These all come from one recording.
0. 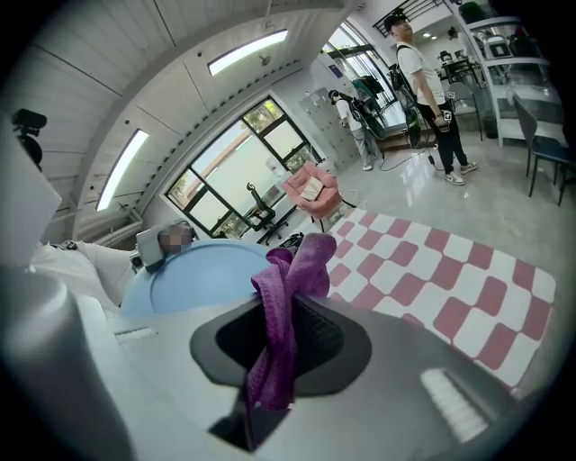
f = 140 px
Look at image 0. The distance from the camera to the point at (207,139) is 2.5m.
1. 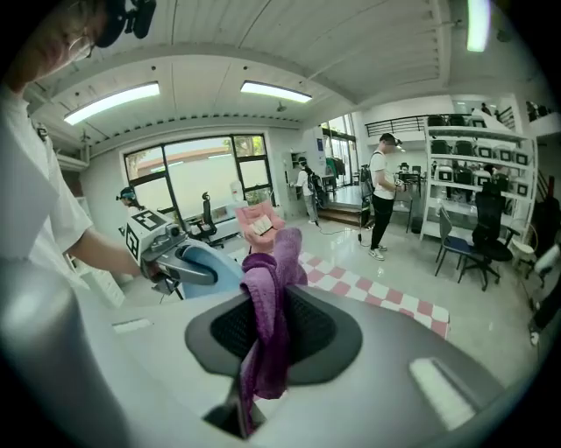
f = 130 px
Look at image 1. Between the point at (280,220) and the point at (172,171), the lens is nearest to the point at (280,220).
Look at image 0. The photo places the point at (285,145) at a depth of 3.1m.
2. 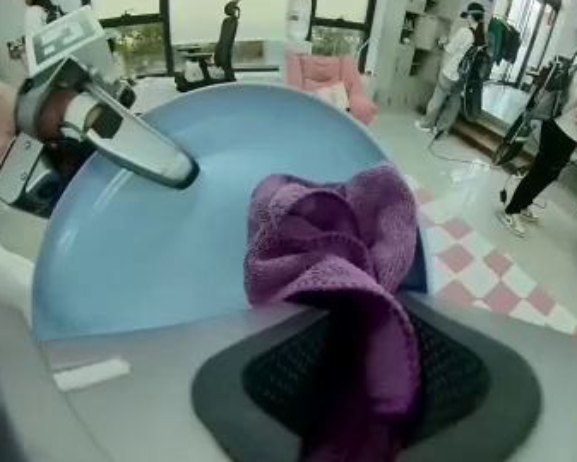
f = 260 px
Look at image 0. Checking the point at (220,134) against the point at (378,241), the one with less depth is the point at (378,241).
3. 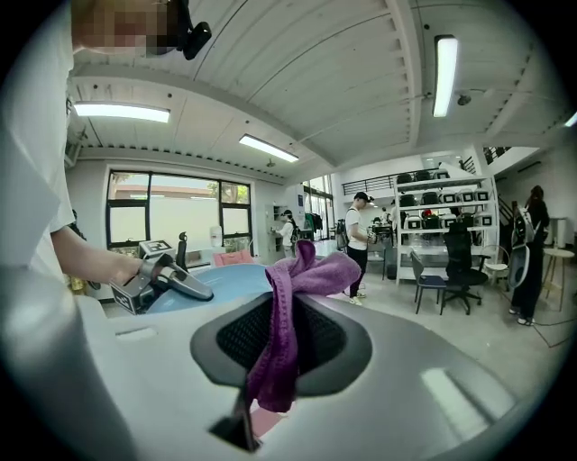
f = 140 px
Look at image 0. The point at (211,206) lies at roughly 3.1m from the camera.
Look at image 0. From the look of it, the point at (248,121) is 2.7m from the camera.
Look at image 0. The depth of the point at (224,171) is 3.0m.
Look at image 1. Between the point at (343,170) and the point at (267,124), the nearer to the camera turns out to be the point at (267,124).
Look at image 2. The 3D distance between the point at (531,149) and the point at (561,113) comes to 1.5m.
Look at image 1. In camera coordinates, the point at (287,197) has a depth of 3.4m.
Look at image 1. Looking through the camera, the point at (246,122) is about 2.8m away.
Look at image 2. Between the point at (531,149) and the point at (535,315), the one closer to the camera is the point at (535,315).
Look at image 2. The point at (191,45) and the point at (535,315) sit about 3.6m from each other.
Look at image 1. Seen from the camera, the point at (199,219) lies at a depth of 3.0m.
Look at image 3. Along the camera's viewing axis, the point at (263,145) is 2.0m out.
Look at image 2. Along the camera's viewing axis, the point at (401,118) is 2.9m out.
